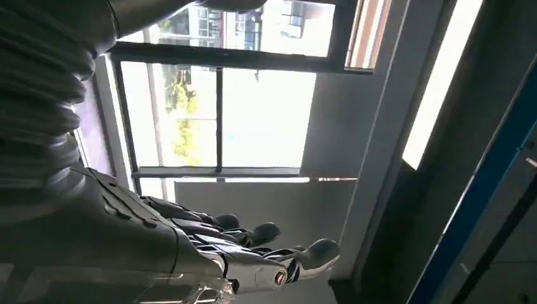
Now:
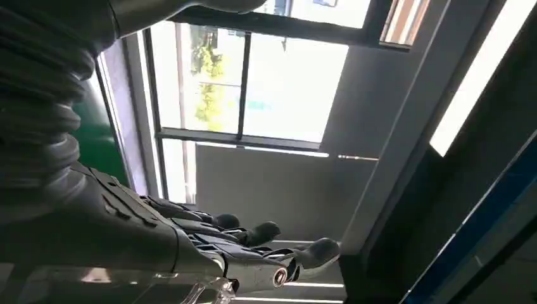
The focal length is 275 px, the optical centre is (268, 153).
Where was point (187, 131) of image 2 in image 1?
[165, 168]
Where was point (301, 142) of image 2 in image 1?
[280, 169]
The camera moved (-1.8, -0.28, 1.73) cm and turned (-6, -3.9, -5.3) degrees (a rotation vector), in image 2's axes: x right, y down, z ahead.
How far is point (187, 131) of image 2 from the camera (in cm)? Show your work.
Match in image 1: (165, 168)
Lens distortion: small
Without the rotation = (165, 168) rotated by (6, 3.9, 5.3) degrees = (186, 131)
Disparity in x = 186 - 187 = -1 px, too small to triangulate
Depth: about 393.3 cm
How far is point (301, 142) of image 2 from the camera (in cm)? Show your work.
Match in image 1: (280, 169)
Lens distortion: small
Without the rotation = (280, 169) rotated by (6, 3.9, 5.3) degrees = (299, 142)
Disparity in x = 299 - 301 = -2 px, too small to triangulate
Depth: about 401.2 cm
